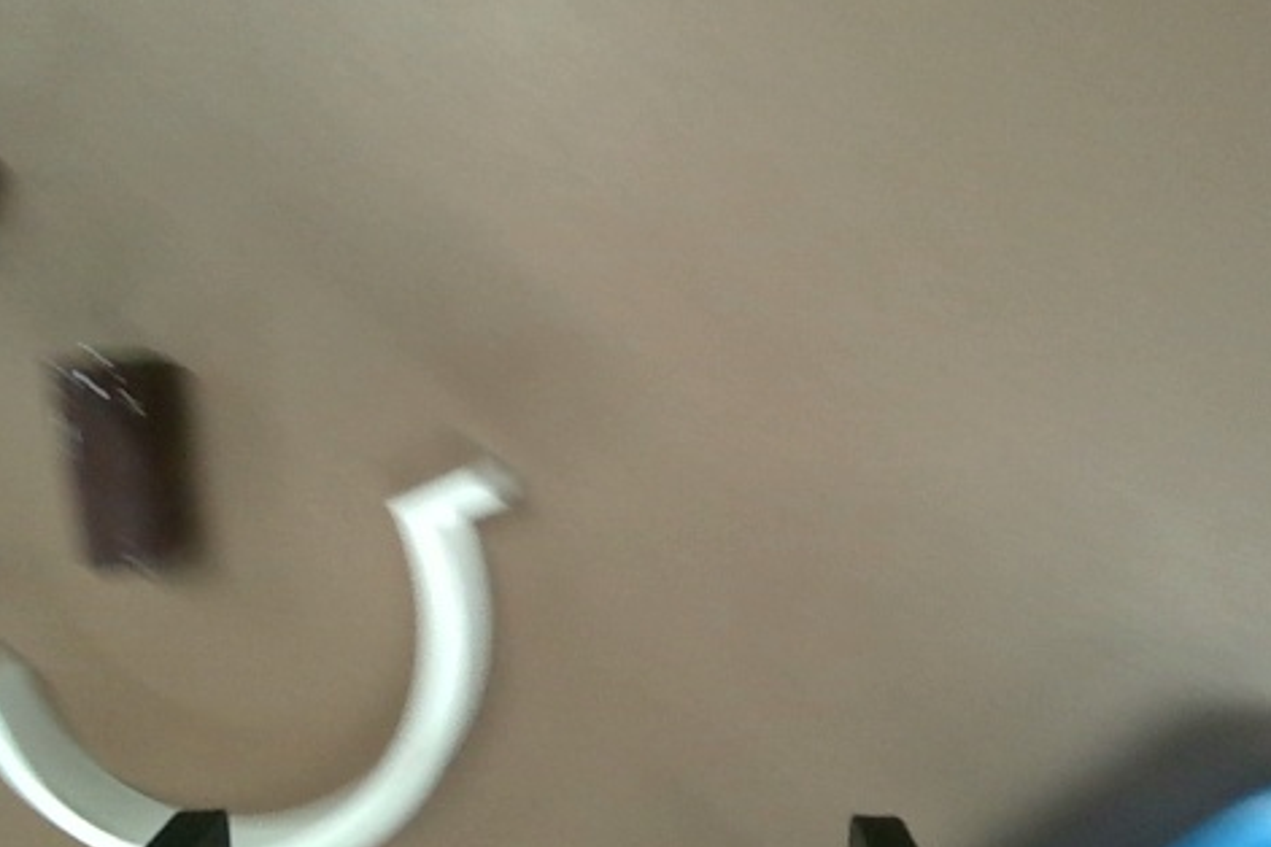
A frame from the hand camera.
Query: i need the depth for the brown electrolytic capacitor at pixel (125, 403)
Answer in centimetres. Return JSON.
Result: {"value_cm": 30}
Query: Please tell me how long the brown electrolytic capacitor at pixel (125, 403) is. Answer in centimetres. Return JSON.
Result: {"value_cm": 6}
